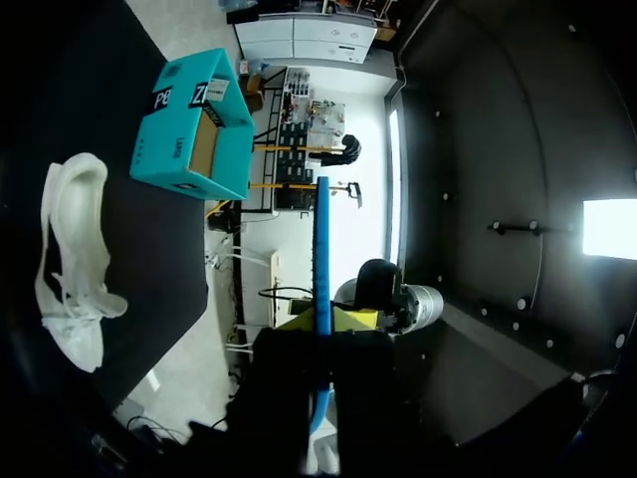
Need depth of the spot at pixel (472, 256) from the camera. Round it.
The spot at pixel (472, 256) sits 8 feet from the camera.

Nearer to camera: the spot at pixel (392, 171), or the spot at pixel (379, 270)?
The spot at pixel (392, 171) and the spot at pixel (379, 270) differ in depth, and the closer of them is the spot at pixel (379, 270).

Is the spot at pixel (223, 262) more remote from the camera than the spot at pixel (306, 270)? (yes/no)
no

Estimate how far from the lens the spot at pixel (453, 91) is. Round it.
The range from the camera to the spot at pixel (453, 91) is 8 feet.

What is the depth value of the spot at pixel (403, 234)? Round it.
The z-distance from the camera to the spot at pixel (403, 234) is 10 feet.

Taking depth into account, what's the distance between the spot at pixel (392, 171) and the spot at pixel (453, 91)? Round it.
The spot at pixel (392, 171) and the spot at pixel (453, 91) sit about 6 feet from each other.

how far is the spot at pixel (403, 234) from the spot at pixel (472, 256) in real life
Round it.
distance from the spot at pixel (472, 256) to the spot at pixel (403, 234) is roughly 4 feet

